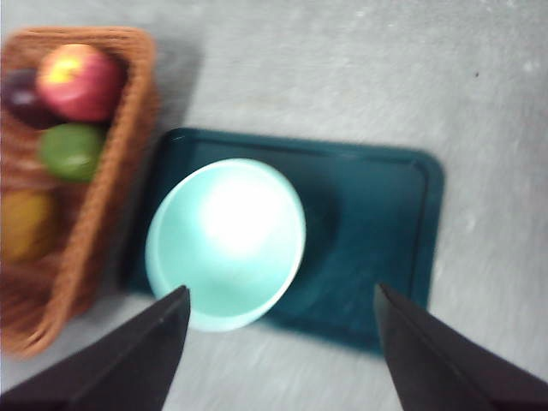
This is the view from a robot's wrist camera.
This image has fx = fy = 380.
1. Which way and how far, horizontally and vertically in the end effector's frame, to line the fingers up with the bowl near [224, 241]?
Move the gripper 0.049 m to the left and 0.079 m down.
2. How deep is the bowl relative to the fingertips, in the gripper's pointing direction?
Approximately 0.197 m.
